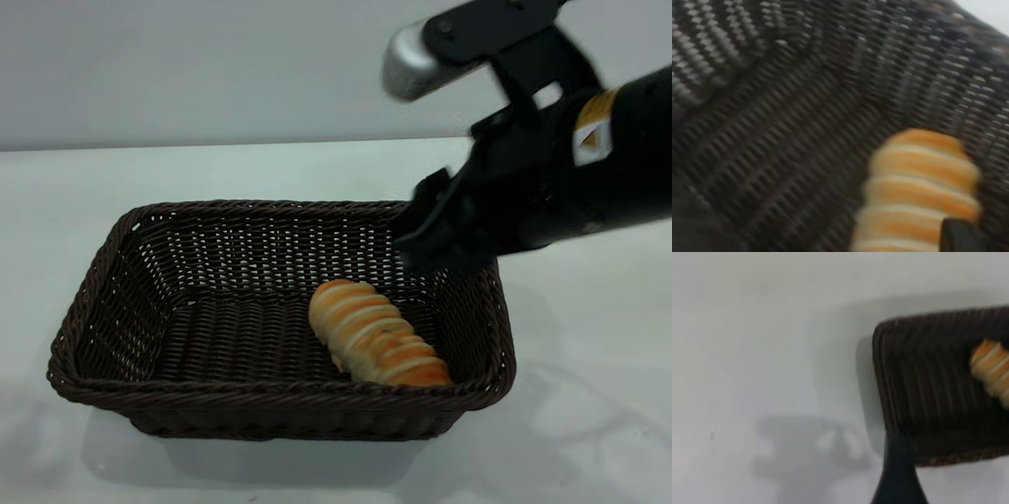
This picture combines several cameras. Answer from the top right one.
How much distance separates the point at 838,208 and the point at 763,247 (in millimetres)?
51

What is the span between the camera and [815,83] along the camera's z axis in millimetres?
335

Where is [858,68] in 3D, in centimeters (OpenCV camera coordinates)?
(1.2, -3.9, 31.4)

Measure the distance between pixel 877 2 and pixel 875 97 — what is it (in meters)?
0.078

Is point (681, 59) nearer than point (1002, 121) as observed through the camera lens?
No

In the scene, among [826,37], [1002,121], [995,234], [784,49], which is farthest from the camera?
[784,49]

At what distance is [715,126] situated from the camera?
0.322 metres

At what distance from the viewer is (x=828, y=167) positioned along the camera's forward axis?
0.308m

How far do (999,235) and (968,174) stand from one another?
5.8cm

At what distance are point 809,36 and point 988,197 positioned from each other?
0.534ft

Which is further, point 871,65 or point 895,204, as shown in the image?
point 871,65

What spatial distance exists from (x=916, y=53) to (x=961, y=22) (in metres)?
0.039

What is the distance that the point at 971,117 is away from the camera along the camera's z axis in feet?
0.872

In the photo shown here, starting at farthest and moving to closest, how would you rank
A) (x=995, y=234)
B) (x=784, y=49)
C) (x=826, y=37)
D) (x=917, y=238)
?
(x=784, y=49), (x=826, y=37), (x=995, y=234), (x=917, y=238)

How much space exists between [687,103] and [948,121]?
0.574ft

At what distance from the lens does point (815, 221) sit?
0.958ft

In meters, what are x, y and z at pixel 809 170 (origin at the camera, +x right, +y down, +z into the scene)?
(-0.020, 0.030, 0.308)

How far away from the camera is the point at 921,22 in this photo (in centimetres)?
24.7

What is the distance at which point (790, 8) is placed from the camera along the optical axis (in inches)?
12.77

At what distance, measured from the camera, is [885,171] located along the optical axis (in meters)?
0.255

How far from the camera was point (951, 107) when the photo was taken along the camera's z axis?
272 millimetres

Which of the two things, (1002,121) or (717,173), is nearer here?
(1002,121)

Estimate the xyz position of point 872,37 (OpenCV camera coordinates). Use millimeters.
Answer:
(19, -54, 283)
